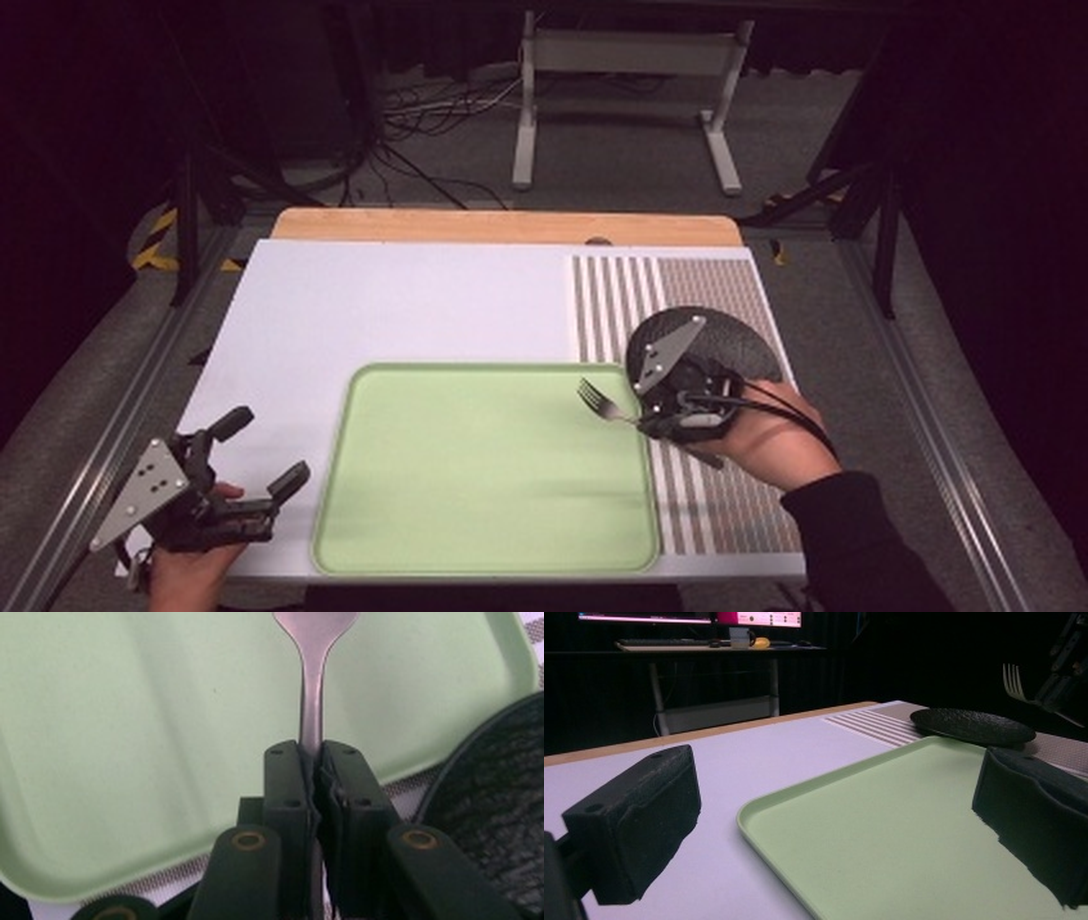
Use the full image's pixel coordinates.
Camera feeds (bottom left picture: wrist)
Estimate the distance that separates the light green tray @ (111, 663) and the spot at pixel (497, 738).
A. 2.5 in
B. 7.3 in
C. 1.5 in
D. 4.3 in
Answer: B
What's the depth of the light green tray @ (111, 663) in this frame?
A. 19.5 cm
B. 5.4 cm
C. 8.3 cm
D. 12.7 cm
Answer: A
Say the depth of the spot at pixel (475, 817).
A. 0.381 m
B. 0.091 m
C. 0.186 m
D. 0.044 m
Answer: C
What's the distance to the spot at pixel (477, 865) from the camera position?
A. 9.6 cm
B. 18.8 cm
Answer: B
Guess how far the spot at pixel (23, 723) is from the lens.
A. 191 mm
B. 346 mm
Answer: A
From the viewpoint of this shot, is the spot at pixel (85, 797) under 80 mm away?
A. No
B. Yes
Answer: A
